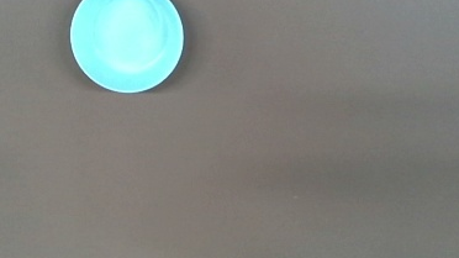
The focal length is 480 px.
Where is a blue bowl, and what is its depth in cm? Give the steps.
Location: (128, 36)
Edge pixels: (69, 37), (184, 37)
Apparent size = 184 - 69 = 115 px
Physical size ≈ 12.4 cm
Depth = focal length × physical size / apparent size = 480 × 12.4 / 115 = 51.8 cm
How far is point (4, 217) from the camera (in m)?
0.606
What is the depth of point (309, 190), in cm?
60.0
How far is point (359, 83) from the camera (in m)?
0.567
